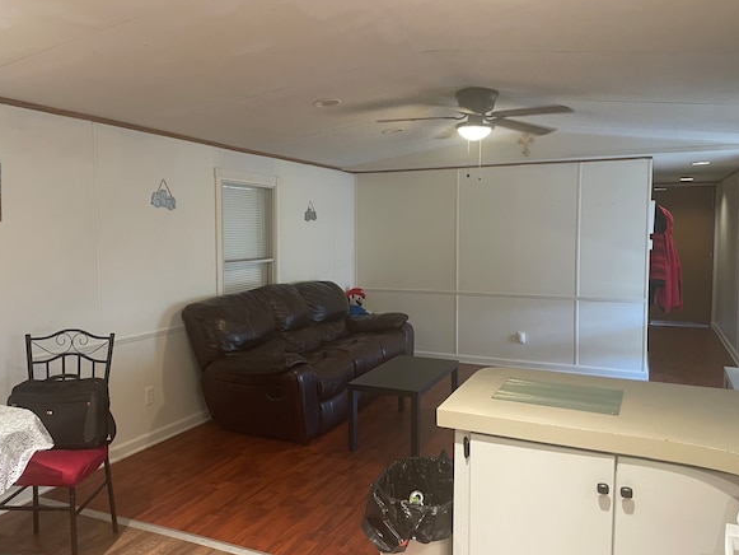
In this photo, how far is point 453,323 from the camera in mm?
6359

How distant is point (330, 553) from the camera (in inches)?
103

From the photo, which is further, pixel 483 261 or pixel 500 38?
pixel 483 261

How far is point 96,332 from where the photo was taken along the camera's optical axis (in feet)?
11.5

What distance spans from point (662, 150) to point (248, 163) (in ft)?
12.2

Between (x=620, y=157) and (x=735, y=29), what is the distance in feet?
10.8

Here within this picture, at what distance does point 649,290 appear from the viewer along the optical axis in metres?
5.94

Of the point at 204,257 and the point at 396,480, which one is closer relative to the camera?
the point at 396,480

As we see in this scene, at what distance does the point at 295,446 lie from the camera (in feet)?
12.8

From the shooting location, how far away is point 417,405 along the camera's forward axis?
11.6 ft

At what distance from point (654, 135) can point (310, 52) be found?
147 inches

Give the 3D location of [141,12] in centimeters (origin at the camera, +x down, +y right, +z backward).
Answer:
(-96, -82, -207)

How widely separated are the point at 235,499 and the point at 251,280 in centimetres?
233

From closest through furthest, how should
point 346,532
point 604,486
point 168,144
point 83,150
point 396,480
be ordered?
point 604,486
point 396,480
point 346,532
point 83,150
point 168,144

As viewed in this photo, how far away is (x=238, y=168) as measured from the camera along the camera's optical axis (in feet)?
15.7

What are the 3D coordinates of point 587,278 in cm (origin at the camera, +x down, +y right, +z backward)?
(1, 216, -579)

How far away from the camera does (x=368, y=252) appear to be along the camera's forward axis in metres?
6.76

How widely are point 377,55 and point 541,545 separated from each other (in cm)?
223

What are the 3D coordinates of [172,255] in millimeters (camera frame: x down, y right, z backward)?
(-159, -1410, -4101)

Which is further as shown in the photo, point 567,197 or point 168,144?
point 567,197

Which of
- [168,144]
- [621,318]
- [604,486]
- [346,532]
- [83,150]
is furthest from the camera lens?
[621,318]

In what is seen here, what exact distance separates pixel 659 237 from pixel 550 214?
47.8 inches

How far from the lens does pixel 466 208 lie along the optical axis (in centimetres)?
624
